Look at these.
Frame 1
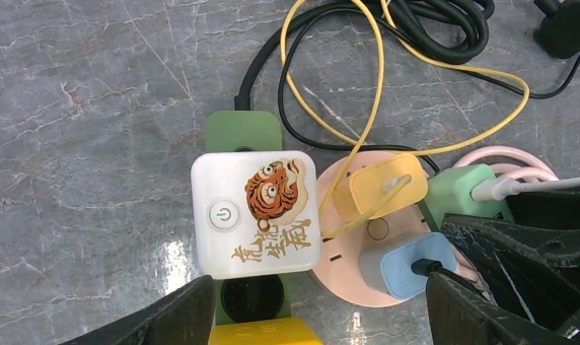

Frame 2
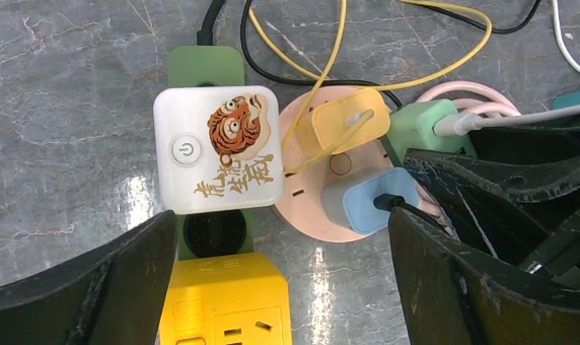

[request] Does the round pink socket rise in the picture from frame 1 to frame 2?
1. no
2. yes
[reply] 2
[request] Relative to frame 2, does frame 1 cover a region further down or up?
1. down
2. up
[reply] 2
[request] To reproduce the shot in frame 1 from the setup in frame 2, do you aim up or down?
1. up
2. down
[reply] 1
